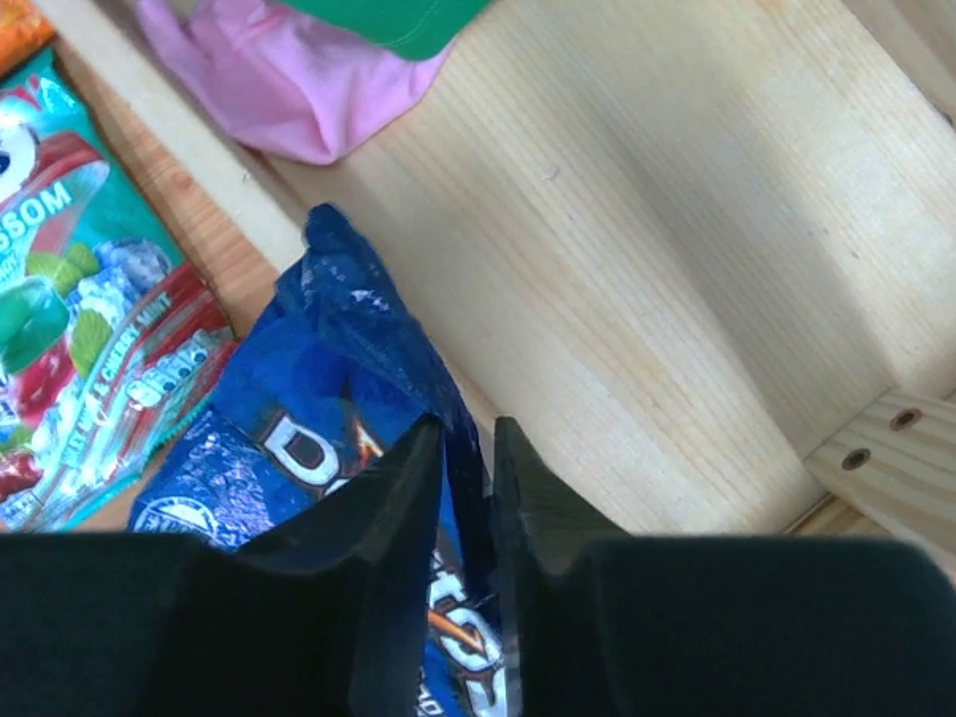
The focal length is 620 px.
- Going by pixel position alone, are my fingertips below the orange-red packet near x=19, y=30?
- Yes
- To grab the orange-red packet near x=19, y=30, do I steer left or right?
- Left
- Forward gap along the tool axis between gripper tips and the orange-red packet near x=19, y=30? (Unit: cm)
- 16.7 cm
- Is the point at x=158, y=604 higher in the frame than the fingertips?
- No
